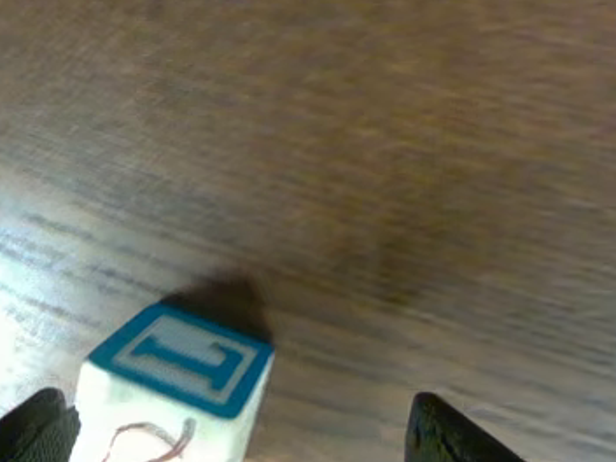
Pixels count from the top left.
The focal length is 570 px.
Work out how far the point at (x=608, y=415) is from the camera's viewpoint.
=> Estimated at 0.115 m.
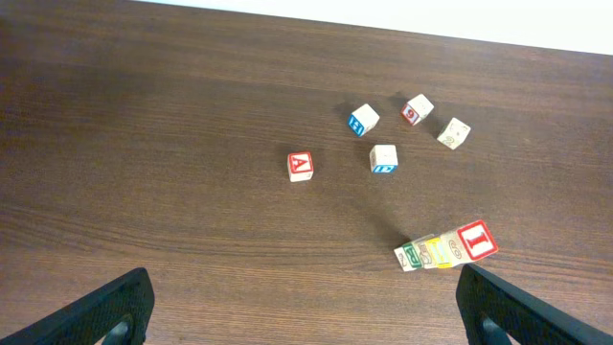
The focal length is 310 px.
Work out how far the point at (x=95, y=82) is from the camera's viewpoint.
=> Estimated at 0.469 m.
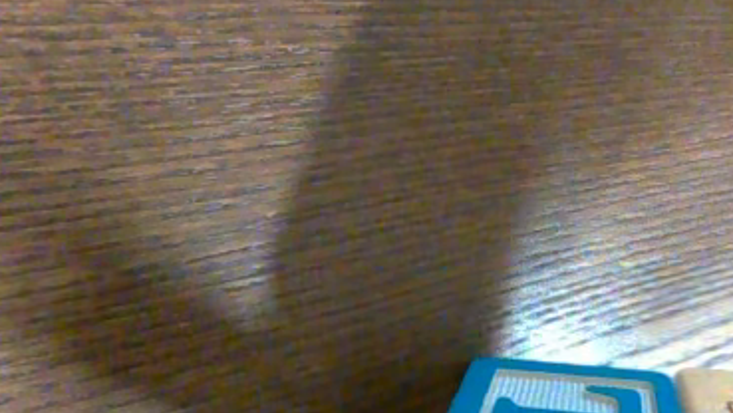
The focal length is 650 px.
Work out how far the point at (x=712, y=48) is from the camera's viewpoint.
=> Estimated at 0.118 m.
